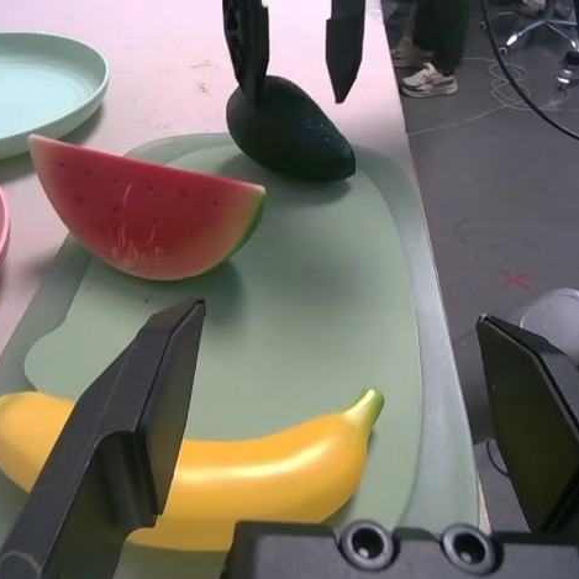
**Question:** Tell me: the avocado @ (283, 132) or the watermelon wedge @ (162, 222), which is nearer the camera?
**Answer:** watermelon wedge

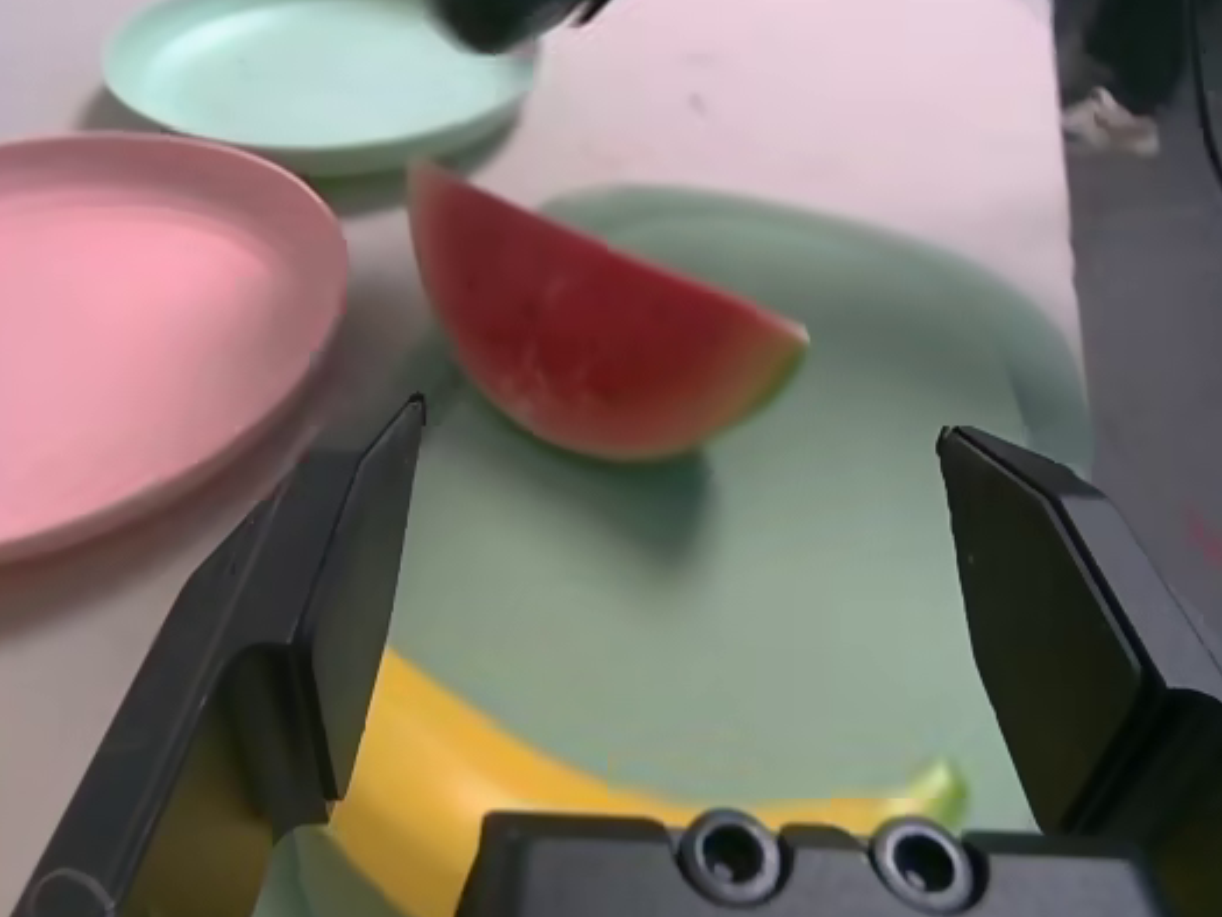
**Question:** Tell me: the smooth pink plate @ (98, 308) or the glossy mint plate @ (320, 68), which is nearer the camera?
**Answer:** smooth pink plate

